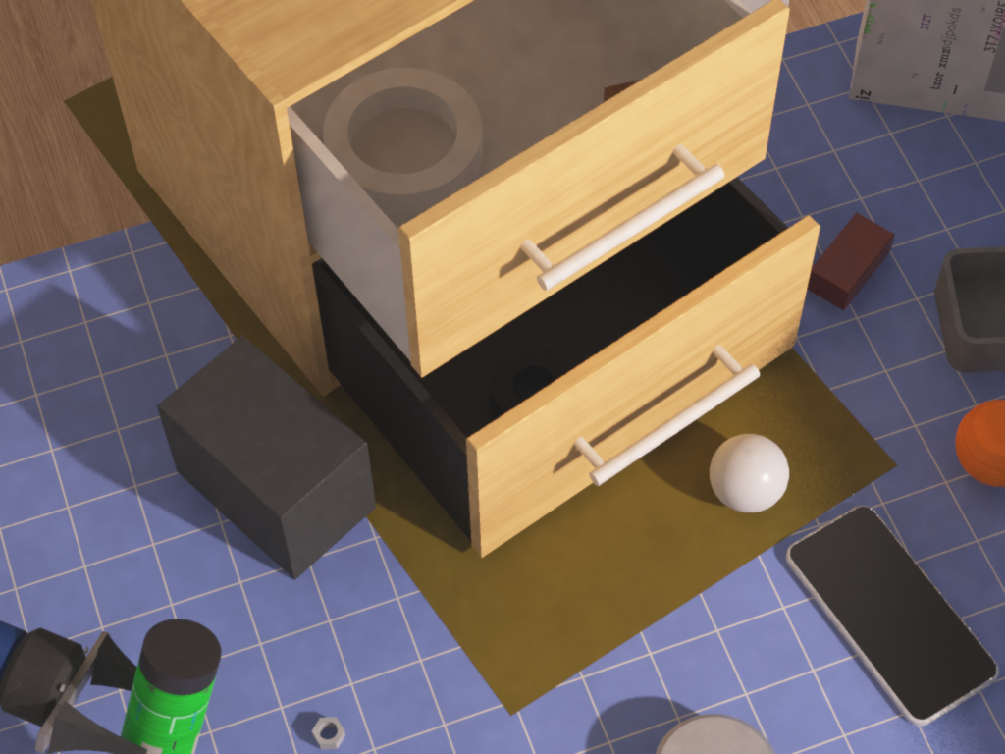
Can you tell how far the phone located at (x=892, y=615) is from the camera?
About 4.7 ft
How far away from the viewer does the ball located at (x=749, y=473) sit?
About 4.7 ft
Can you tell if the box located at (x=269, y=456) is more than 2.9 ft away from the camera?
Yes
Can you tell if point (x=751, y=0) is more than 4.6 ft away from the camera?
Yes
Where along the depth axis is the nut located at (x=328, y=724), counting from the camera?
About 4.6 ft
Depth ordering question: point (x=597, y=296) in front of point (x=613, y=344) relative to the camera?
No
Which is at less depth: point (x=980, y=326) or point (x=290, y=133)?
Point (x=290, y=133)
